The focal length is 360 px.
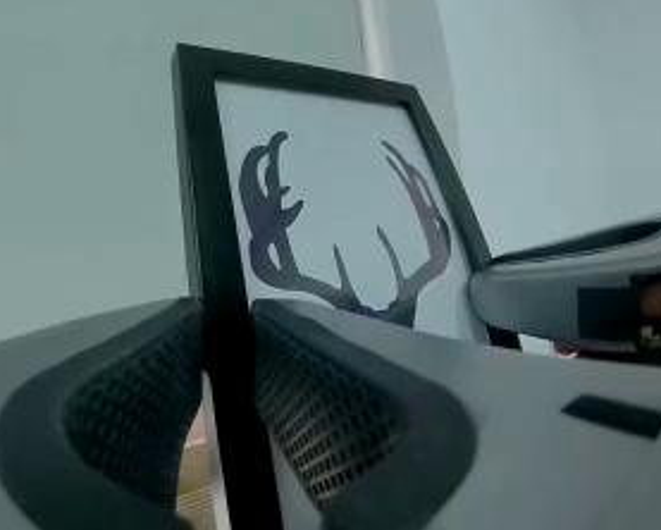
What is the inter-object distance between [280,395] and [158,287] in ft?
1.82

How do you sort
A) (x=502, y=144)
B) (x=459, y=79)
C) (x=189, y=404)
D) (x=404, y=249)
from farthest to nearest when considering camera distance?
(x=502, y=144)
(x=459, y=79)
(x=404, y=249)
(x=189, y=404)

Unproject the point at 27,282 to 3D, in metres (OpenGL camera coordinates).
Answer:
(-0.462, -0.067, -0.460)

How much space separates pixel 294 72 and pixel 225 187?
70mm

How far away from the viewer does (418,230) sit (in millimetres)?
178

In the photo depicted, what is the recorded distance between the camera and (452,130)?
2.351ft

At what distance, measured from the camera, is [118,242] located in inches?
21.06

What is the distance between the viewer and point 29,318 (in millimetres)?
474

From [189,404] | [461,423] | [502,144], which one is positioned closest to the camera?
[461,423]

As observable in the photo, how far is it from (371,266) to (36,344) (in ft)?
0.41

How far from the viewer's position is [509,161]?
2.653 ft

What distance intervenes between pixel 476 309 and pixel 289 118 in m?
0.13

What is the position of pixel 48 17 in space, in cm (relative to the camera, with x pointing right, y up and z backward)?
(-45.5, 38.3, -36.9)

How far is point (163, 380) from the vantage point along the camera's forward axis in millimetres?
94

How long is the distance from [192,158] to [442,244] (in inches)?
4.97

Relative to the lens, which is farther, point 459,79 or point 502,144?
point 502,144

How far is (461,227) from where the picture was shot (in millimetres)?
192

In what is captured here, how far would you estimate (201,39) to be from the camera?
21.33 inches

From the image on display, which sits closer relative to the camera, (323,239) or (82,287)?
(323,239)

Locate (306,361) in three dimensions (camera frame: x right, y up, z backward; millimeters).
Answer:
(-5, -25, -97)

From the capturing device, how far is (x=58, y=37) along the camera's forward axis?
38.9 centimetres

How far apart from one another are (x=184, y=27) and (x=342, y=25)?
0.40 metres

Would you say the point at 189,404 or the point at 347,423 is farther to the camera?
the point at 189,404
